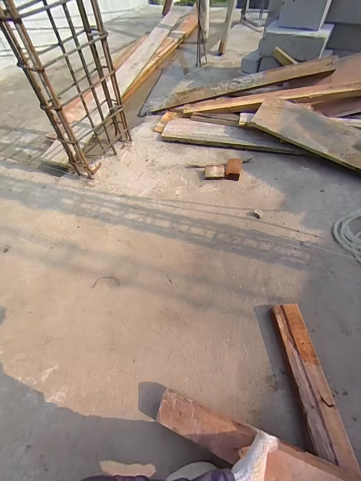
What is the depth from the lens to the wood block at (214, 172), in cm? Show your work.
Opposite edges: (204, 172), (224, 172)
Real span across the view ≈ 9.0 cm
Span in pixels = 224 − 204 = 20 px
Focal length ≈ 220 px
Depth = focal length × real span ÷ span in pixels = 220 × 9.0 ÷ 20 = 99.0 cm
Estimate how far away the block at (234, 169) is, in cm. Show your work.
Opposite edges: (234, 158), (234, 181)
Real span across the view ≈ 9.8 cm
Span in pixels = 181 − 158 = 23 px
Depth = focal length × real span ÷ span in pixels = 220 × 9.8 ÷ 23 = 93.7 cm
